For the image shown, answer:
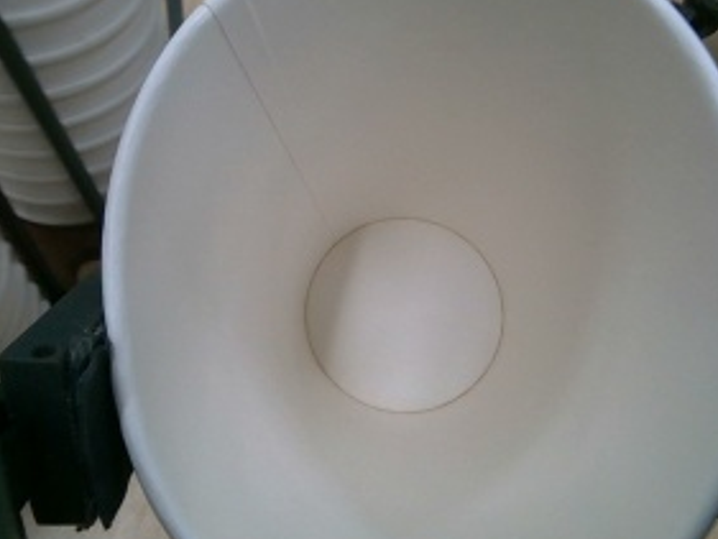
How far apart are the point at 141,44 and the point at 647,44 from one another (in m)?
0.161

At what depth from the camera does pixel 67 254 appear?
0.220 m

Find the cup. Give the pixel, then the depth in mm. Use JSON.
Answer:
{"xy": [407, 310], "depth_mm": 159}

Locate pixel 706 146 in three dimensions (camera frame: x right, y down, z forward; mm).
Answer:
(45, -16, 74)

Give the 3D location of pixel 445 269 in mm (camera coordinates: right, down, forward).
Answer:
(24, 0, 157)

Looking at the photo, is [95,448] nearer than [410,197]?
Yes

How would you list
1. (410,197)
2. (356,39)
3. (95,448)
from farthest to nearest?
(410,197), (356,39), (95,448)

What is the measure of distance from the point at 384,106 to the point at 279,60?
0.093ft

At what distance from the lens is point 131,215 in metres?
0.075

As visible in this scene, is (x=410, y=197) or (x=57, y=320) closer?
(x=57, y=320)

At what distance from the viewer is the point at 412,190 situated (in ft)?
0.480

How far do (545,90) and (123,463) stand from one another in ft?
0.288

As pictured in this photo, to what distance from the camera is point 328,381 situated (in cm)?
15.4

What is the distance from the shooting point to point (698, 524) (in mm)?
68

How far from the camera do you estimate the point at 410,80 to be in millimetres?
105

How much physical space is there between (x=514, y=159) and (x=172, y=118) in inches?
2.65

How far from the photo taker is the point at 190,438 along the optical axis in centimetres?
7.9

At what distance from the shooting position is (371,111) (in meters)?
0.114
